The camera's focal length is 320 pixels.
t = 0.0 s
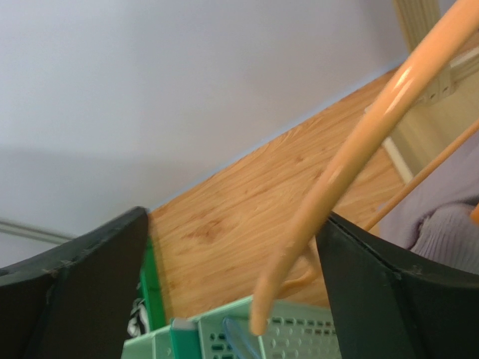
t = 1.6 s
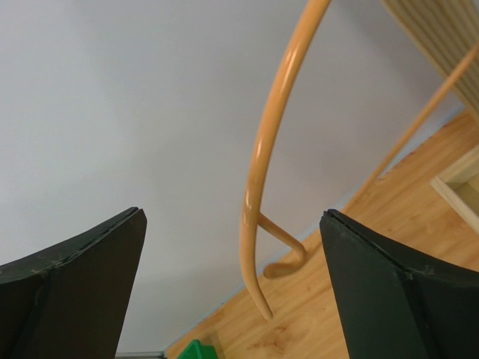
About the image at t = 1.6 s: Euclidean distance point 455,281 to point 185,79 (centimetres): 37.6
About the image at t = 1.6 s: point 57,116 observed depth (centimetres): 38.5
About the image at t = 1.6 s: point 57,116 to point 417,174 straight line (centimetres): 57.7
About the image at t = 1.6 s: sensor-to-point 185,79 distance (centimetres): 39.6
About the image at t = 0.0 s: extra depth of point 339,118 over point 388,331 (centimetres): 61.7
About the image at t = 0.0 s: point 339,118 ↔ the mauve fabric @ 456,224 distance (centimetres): 58.1
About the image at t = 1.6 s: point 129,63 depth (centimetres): 36.5
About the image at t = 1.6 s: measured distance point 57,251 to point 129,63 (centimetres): 32.2
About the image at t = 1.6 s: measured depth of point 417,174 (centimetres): 57.8
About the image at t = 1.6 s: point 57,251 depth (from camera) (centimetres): 9.2
